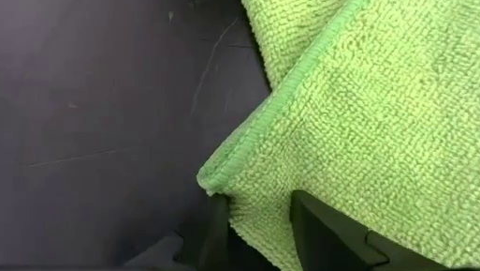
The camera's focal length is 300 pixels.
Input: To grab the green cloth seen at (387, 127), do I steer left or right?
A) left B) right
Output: B
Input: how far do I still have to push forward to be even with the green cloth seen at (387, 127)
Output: 1.2 centimetres
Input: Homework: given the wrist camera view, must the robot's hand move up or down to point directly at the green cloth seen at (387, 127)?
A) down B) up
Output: B
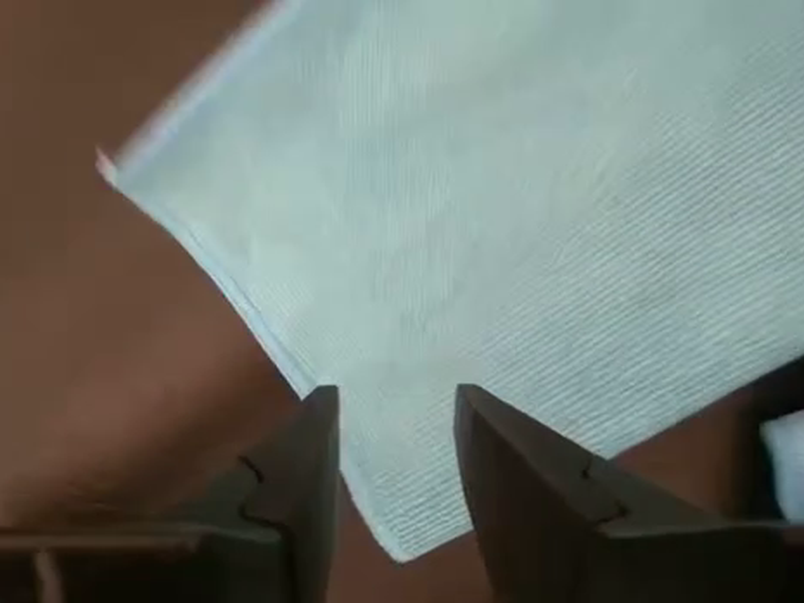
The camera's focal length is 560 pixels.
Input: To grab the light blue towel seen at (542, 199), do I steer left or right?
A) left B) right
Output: B
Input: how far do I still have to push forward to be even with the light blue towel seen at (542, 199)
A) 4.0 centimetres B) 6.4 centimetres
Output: B
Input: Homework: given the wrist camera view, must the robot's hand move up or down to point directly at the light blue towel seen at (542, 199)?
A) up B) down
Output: A
